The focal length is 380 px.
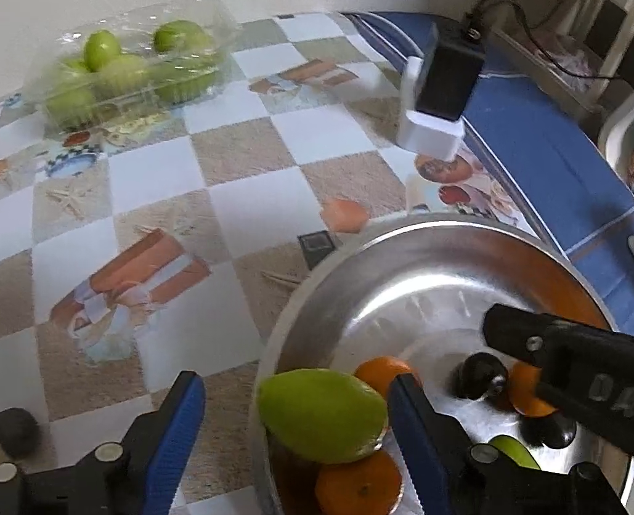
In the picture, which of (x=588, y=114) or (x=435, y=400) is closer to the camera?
(x=435, y=400)

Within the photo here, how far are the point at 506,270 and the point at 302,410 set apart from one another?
0.536ft

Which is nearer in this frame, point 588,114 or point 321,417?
point 321,417

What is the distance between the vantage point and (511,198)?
277mm

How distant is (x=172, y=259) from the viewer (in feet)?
0.71

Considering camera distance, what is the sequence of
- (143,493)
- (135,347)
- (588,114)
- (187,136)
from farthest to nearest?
(588,114)
(187,136)
(135,347)
(143,493)

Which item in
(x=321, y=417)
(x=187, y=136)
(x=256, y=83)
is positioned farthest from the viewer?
(x=256, y=83)

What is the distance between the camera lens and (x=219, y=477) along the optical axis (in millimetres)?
159

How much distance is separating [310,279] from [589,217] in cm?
27.8

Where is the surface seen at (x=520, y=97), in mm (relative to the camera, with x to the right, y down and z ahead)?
(239, -188, 369)

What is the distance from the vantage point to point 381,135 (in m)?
0.29

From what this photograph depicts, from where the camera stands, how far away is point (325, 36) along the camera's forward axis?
0.38 meters

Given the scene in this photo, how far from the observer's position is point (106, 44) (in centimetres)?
28.4

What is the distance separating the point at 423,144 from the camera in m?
0.28

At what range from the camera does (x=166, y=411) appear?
0.09 meters

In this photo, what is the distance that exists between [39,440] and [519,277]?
0.31m

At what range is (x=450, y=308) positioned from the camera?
0.713ft

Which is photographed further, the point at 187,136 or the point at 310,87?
the point at 310,87

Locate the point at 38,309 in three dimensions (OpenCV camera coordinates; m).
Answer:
(-0.173, 0.030, 0.188)

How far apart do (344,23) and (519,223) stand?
309 millimetres

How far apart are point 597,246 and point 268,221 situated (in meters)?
0.28

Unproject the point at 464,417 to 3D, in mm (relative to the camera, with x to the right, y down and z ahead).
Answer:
(83, 87, 186)

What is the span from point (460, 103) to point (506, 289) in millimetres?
139
